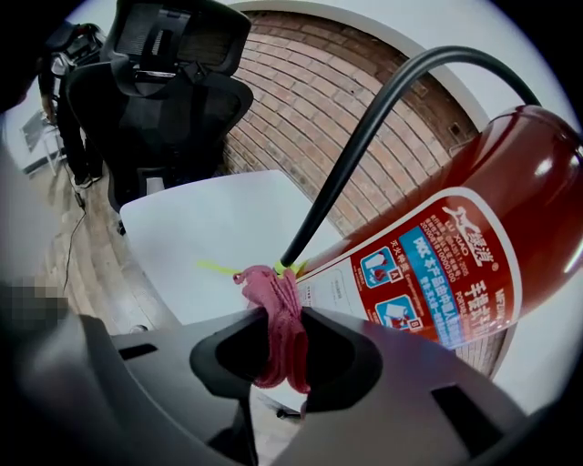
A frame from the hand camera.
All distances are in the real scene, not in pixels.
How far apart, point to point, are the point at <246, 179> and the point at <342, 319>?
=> They're about 47.3 centimeters apart.
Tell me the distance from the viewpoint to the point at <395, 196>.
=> Depth: 42.4 centimeters.
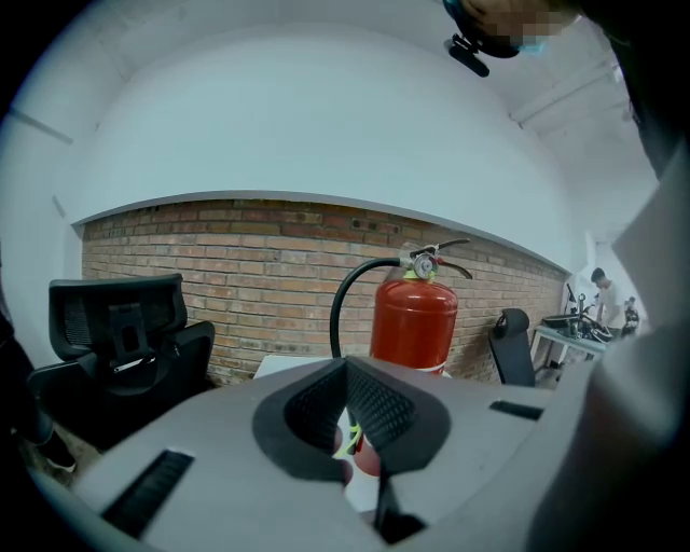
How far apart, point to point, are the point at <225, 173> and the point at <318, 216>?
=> They're about 41.6 centimeters apart.
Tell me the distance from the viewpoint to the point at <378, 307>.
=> Depth: 23.6 centimeters.
